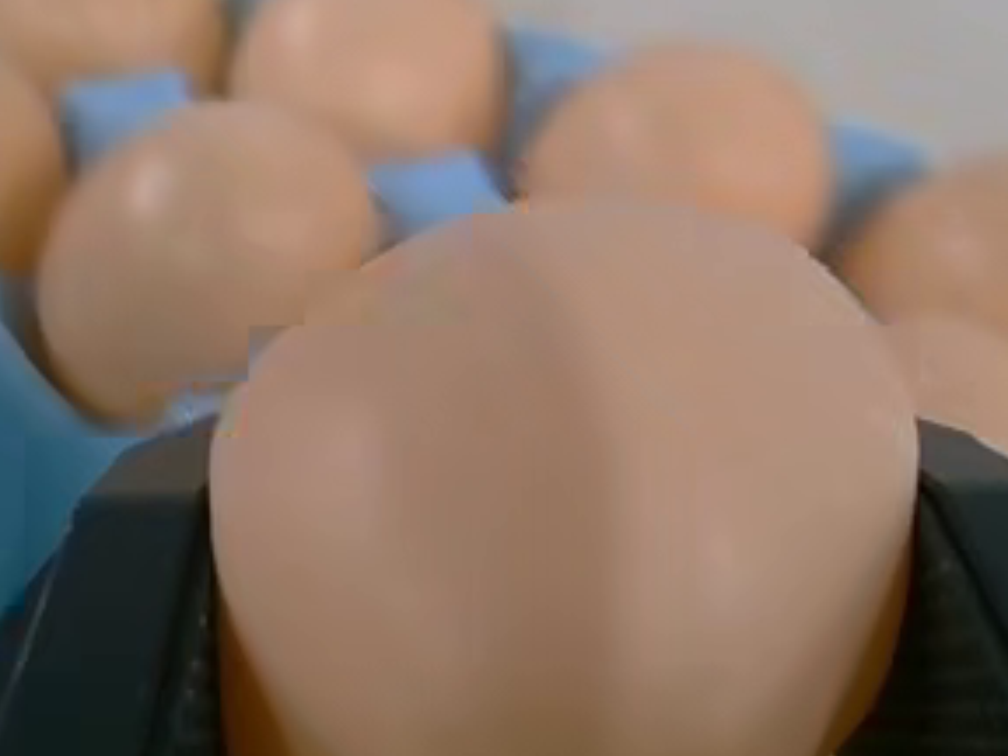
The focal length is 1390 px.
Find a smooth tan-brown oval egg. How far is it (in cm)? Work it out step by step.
Pixel: (561, 488)
Endpoints: (220, 580), (908, 535)
Span in the image = √((908 − 220)² + (580 − 535)²) = 689 px
Actual span ≈ 3.8 cm
Depth = focal length × actual span / span in the image = 1390 × 3.8 / 689 = 7.7 cm
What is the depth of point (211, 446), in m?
0.09
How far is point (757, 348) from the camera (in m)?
0.08
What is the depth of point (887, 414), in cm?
8.0
